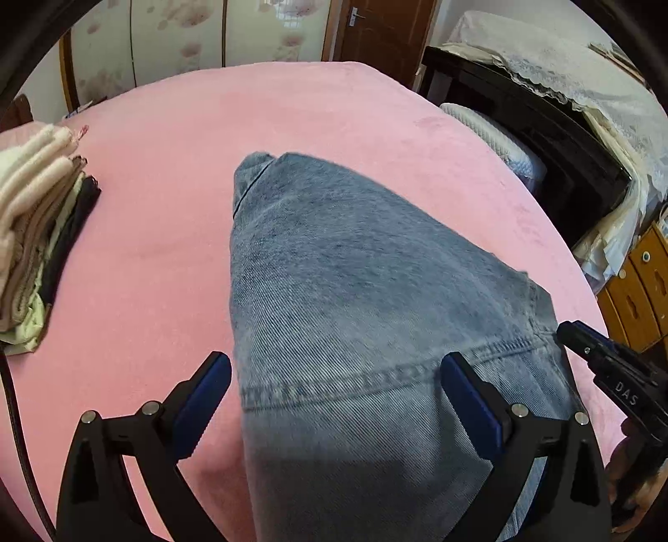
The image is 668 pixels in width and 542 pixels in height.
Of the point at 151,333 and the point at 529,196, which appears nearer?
the point at 151,333

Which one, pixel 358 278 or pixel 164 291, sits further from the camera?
pixel 164 291

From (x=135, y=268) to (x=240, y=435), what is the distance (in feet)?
0.62

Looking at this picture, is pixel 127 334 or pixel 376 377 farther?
pixel 127 334

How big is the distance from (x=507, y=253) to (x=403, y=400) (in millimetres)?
273

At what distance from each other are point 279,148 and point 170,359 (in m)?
0.32

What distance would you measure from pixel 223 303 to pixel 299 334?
0.11 meters

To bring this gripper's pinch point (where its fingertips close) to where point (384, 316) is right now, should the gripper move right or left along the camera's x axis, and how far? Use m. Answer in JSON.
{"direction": "right", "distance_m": 0.024}

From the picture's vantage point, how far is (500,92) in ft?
2.56

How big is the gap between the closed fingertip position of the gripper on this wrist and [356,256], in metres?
0.05

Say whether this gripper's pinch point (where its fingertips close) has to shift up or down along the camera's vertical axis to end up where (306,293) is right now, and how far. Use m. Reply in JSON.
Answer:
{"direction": "up", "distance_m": 0.030}

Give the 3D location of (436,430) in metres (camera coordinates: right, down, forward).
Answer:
(0.047, 0.068, 0.096)

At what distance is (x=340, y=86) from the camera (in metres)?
0.59

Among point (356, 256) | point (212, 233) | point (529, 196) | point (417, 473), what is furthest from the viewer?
point (529, 196)

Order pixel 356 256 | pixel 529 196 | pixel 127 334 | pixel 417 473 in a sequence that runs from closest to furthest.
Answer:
pixel 417 473 → pixel 356 256 → pixel 127 334 → pixel 529 196

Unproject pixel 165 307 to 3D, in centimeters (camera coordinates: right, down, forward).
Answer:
(-14.1, 2.1, 18.2)

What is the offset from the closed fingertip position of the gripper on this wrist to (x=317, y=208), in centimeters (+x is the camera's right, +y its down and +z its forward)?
(-0.9, -7.9, 1.9)

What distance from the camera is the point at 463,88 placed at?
1.21 m

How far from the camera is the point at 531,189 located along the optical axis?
884 mm

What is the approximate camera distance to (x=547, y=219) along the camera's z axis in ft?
1.15

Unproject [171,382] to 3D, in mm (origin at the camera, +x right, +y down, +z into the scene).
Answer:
(-118, 73, 150)

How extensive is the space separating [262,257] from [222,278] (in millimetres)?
90

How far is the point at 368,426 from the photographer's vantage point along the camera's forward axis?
93 mm

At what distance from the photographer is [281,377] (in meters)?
0.10

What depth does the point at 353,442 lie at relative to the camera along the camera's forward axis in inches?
3.52

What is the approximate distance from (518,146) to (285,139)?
1.12 metres

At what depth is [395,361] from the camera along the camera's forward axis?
0.351 feet
